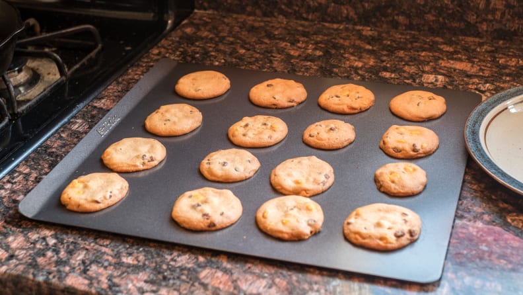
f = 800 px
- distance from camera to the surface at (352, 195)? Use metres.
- approximately 0.80 metres
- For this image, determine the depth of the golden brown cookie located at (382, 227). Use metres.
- approximately 0.74 metres
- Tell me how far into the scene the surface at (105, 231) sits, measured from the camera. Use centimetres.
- approximately 77 centimetres
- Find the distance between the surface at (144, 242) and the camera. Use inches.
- approximately 30 inches
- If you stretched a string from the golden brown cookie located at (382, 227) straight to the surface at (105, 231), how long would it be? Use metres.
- approximately 0.26 metres
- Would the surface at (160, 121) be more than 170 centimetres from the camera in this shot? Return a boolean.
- false
